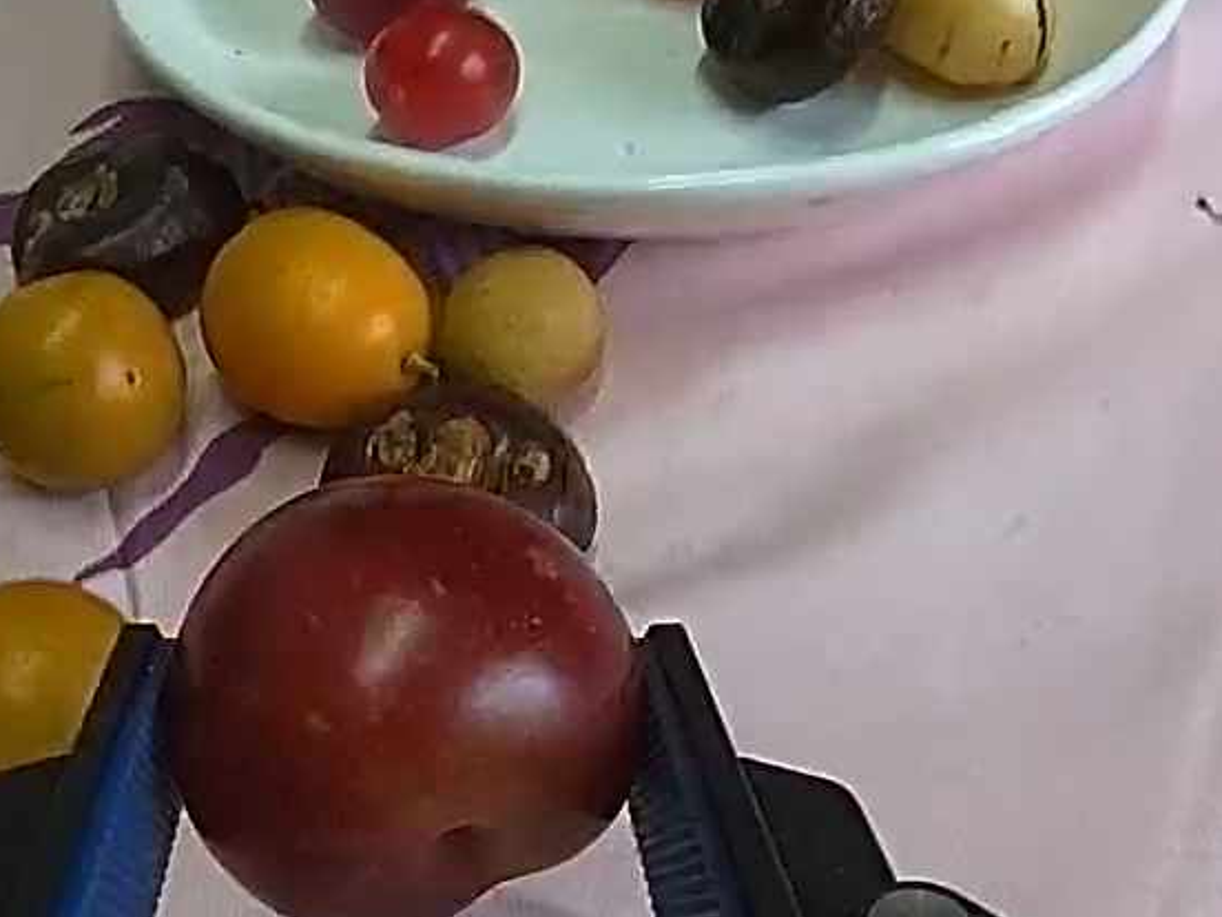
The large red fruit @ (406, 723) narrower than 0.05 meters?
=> yes
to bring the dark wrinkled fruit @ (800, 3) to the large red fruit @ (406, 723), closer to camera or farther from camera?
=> closer
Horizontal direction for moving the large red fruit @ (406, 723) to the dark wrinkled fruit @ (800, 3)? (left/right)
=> right
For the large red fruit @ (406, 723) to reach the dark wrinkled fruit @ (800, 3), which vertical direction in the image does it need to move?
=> up
